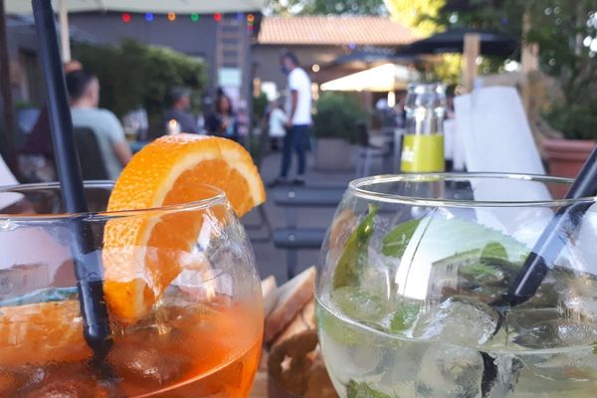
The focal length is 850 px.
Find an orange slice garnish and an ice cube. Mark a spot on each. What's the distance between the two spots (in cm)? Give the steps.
Orange slice garnish: pixel (169, 232), depth ≈ 28.4 cm
Ice cube: pixel (458, 321), depth ≈ 28.7 cm
Gap in the image plane ≈ 10.1 cm
Depth gap = 28.7 − 28.4 = 0.3 cm
Total distance = √(gap in the image plane² + depth gap²) = √(10.1² + 0.3²) = 10.1 cm
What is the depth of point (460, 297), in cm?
29.4
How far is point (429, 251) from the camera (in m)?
0.292
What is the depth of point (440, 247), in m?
0.292
